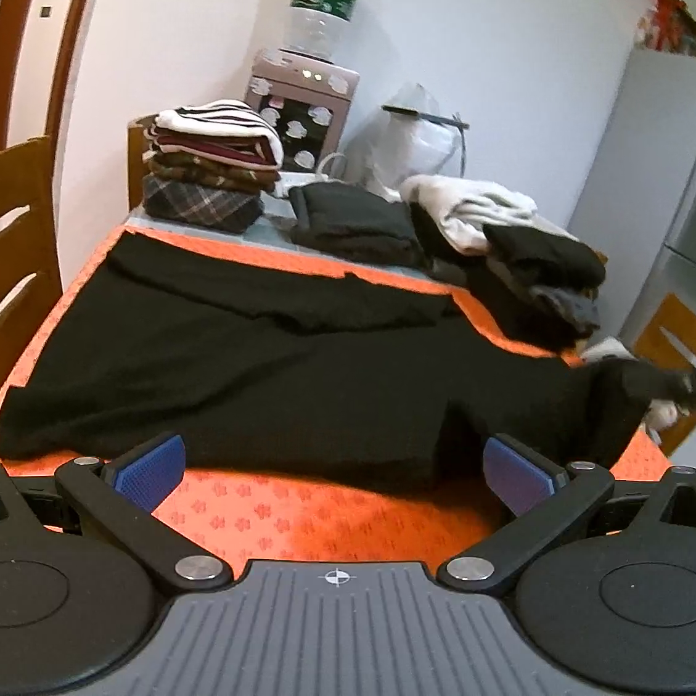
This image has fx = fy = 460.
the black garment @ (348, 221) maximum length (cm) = 23.7
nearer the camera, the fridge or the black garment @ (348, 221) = black garment
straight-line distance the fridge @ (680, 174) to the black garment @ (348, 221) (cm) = 123.1
